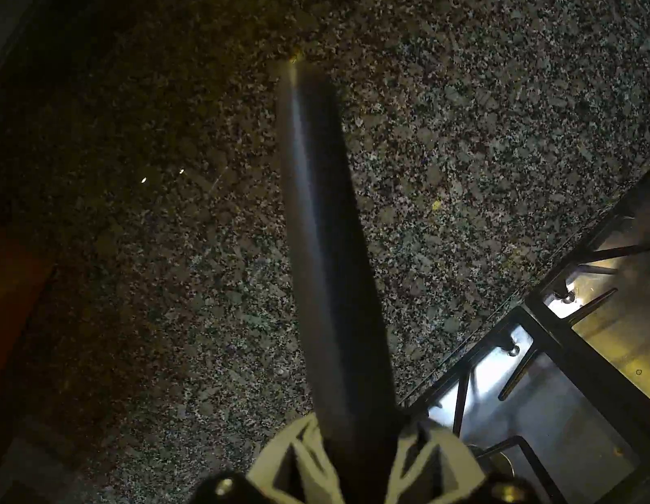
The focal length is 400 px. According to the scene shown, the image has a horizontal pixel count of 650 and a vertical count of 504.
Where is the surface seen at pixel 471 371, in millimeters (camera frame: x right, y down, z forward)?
(161, 131, 417)

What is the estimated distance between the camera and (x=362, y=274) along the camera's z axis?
102mm

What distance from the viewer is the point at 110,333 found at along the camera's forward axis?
1.613 feet

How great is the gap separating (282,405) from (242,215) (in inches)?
10.15

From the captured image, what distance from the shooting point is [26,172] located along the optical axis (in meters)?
0.44

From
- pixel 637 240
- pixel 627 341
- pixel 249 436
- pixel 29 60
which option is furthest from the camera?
pixel 249 436

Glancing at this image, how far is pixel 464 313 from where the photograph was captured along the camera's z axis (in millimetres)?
491

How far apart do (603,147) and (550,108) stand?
8.7cm

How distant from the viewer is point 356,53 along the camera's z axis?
41.6 centimetres

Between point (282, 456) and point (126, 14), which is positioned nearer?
point (282, 456)

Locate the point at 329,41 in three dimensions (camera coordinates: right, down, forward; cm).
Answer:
(0.3, -21.6, 41.3)

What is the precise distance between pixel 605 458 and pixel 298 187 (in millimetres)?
288

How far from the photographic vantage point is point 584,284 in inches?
14.34

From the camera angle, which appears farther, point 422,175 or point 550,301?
point 422,175

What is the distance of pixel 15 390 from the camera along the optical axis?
51.2cm

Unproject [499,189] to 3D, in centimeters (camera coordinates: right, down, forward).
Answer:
(20.3, -7.6, 45.2)

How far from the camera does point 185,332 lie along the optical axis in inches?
19.40

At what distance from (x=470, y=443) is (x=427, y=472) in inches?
12.45

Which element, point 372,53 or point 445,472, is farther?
point 372,53

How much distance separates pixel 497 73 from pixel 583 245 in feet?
0.69

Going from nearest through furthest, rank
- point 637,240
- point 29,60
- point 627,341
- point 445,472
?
point 445,472 < point 627,341 < point 637,240 < point 29,60

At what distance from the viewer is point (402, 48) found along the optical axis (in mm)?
414

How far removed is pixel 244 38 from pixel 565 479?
19.27 inches
